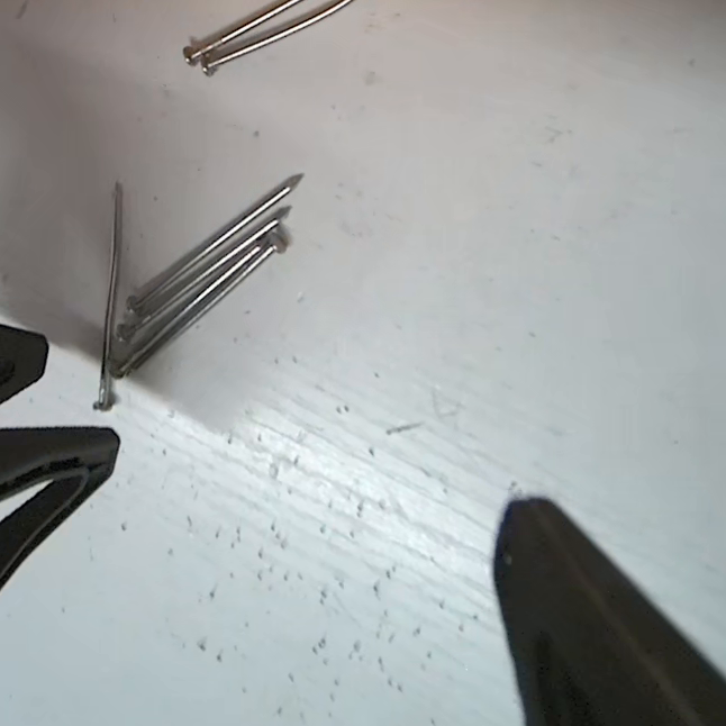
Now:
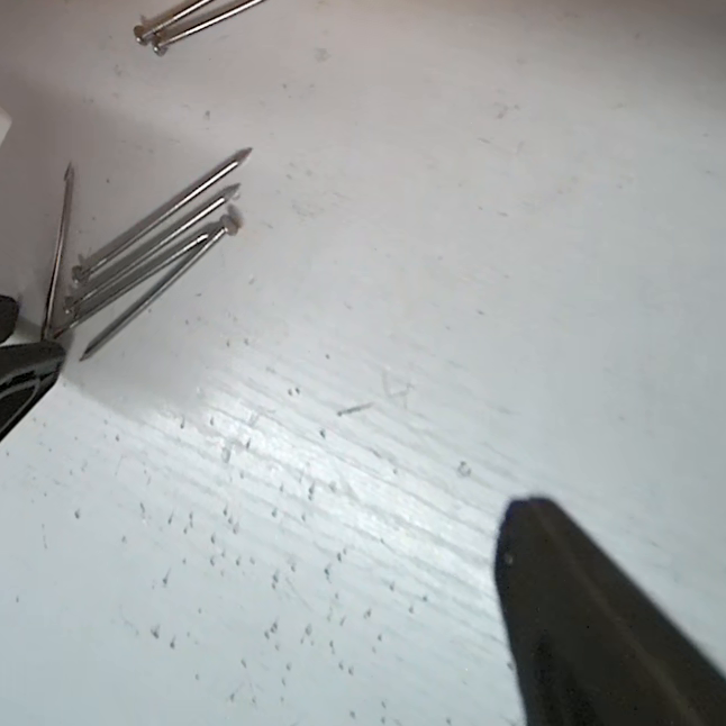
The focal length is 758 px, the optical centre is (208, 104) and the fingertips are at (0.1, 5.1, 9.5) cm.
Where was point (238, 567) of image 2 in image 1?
[286, 582]
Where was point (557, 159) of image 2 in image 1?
[611, 183]
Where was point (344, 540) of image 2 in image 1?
[393, 557]
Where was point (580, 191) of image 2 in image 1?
[634, 215]
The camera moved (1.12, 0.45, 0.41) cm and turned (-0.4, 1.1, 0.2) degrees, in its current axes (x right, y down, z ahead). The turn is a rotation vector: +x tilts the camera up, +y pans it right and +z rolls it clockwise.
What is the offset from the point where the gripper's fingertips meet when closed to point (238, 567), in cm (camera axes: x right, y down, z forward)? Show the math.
Same point in image 1: (286, 582)
Lens distortion: small
With the camera's turn undone = (286, 582) rotated by (0.4, -1.1, -0.2) degrees = (273, 574)
Parallax in x = 273 − 238 = 35 px
Pixels from centre = 273 − 208 = 65 px
Depth = (focal length × move right − pixels from centre × move ahead) / parallax = (758 × 1.12 − 65 × 0.41) / 35 = (848.96 − 26.65) / 35 = 822.31 / 35 = 23.5 cm
Right of the camera ≈ 0.9 cm
Down from the camera ≈ 13.4 cm
Offset = (right, down, depth) − fingertips = (0.9, 13.4, 23.5) − (0.1, 5.1, 9.5) = (0.8, 8.3, 14.0) cm
Between the fingers? no
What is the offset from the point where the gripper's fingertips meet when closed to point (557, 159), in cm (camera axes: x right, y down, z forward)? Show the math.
Same point in image 1: (611, 183)
Lens distortion: small
With the camera's turn undone = (611, 183) rotated by (0.4, -1.1, -0.2) degrees = (593, 176)
Parallax in x = 593 − 557 = 36 px
Pixels from centre = 593 − 208 = 385 px
Depth = (focal length × move right − pixels from centre × move ahead) / parallax = (758 × 1.12 − 385 × 0.41) / 36 = (848.96 − 157.85) / 36 = 691.11 / 36 = 19.2 cm
Right of the camera = (x − centre x) × depth / focal length = (557 − 208) × 19.2 / 758 = 8.8 cm
Down from the camera = (y − centre y) × depth / focal length = (159 − 104) × 19.2 / 758 = 1.4 cm
Offset = (right, down, depth) − fingertips = (8.8, 1.4, 19.2) − (0.1, 5.1, 9.5) = (8.7, -3.7, 9.7) cm
Between the fingers? no
